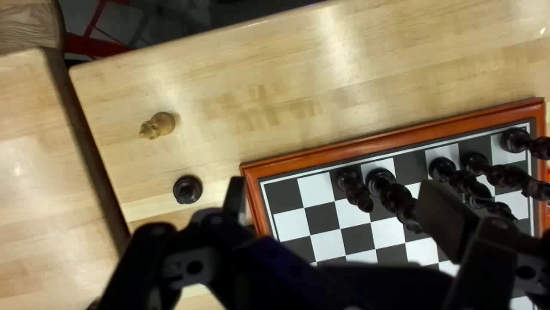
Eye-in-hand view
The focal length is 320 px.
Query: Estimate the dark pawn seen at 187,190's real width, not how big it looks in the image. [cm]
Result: 4 cm
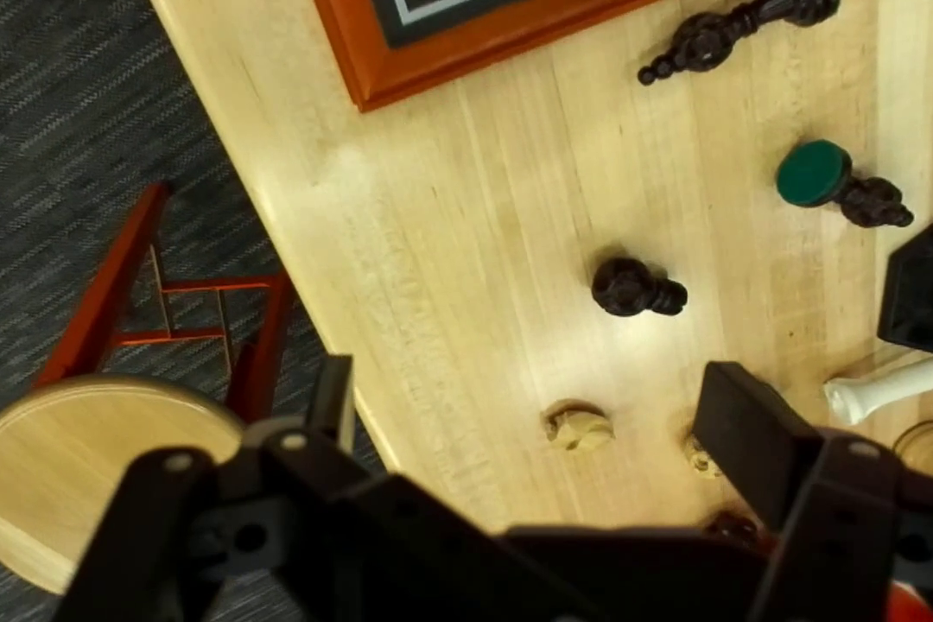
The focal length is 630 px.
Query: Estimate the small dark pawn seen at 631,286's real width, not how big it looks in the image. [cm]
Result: 2 cm
